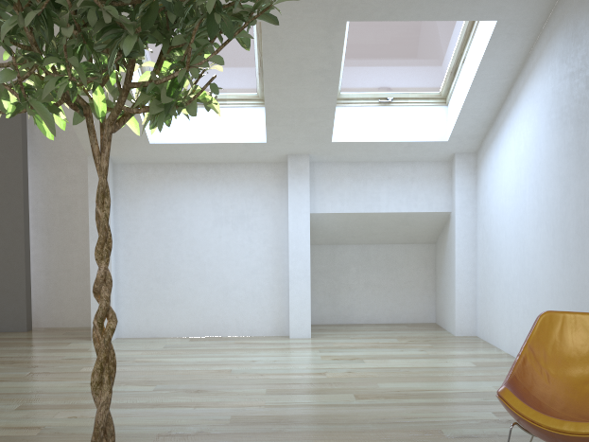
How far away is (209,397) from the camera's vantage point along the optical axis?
5274 mm

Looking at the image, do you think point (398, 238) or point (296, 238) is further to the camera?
point (398, 238)

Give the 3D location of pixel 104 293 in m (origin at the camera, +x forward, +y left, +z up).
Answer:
(1.87, 0.42, -0.16)

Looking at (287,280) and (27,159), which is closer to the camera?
(287,280)

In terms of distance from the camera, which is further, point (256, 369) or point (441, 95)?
point (441, 95)

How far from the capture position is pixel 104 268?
73.6 inches

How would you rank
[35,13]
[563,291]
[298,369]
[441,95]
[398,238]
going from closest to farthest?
[35,13]
[563,291]
[298,369]
[441,95]
[398,238]

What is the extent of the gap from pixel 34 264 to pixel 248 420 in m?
4.89

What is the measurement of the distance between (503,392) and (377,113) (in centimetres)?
477

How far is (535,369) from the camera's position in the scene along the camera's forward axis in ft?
11.4

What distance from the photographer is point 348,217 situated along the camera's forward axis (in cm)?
812

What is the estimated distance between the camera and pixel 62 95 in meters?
1.79

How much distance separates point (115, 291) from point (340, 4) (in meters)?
3.71

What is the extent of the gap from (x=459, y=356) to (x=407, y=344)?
76cm

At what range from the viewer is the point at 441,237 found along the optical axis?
27.9 ft

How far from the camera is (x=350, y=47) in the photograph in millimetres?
6899

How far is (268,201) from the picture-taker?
315 inches

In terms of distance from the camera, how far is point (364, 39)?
6.79m

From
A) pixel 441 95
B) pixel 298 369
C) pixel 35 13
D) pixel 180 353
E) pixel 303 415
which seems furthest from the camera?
pixel 441 95

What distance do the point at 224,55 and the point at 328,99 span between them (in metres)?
0.93

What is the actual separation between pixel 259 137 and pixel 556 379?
4.59 meters

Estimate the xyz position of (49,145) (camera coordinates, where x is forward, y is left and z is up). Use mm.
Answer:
(8807, 2553, 785)

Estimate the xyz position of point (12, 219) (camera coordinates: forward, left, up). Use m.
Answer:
(8.48, 2.84, 0.02)
